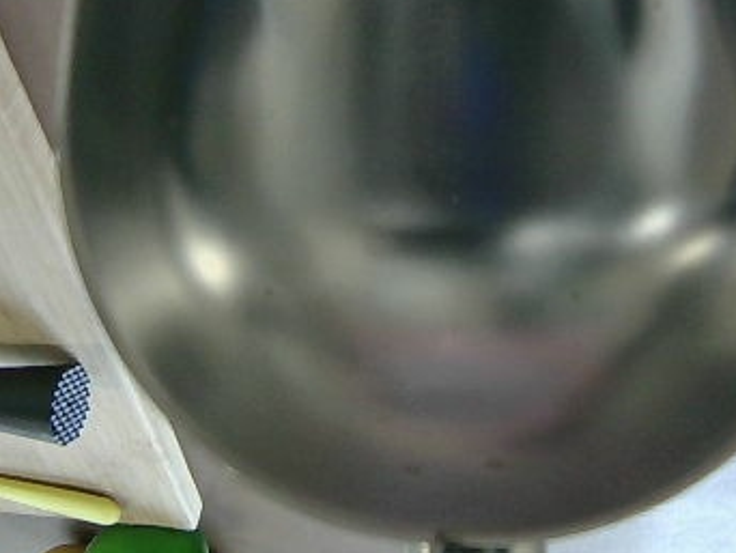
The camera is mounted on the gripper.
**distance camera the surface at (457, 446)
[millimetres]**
107 mm

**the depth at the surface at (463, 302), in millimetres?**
102 mm

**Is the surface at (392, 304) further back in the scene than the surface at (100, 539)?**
No

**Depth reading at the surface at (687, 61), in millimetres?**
101 mm

